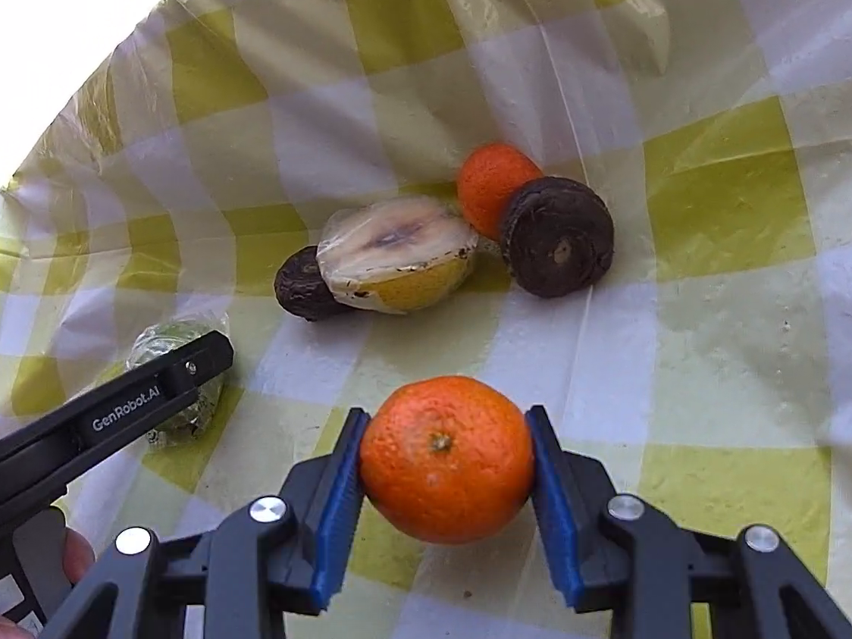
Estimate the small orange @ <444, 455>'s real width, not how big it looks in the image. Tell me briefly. Somewhere near 38 mm.
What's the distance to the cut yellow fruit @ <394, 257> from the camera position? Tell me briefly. Maybe 168 mm.
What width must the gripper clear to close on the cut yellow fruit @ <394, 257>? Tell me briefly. It's about 59 mm across.
